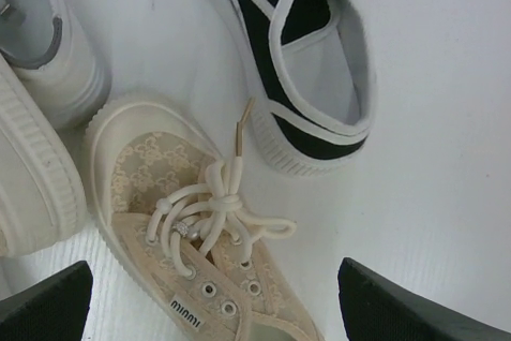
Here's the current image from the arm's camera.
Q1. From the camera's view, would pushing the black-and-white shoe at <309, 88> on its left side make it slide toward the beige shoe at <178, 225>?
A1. No.

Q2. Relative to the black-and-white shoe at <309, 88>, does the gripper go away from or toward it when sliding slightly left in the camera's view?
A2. Away from.

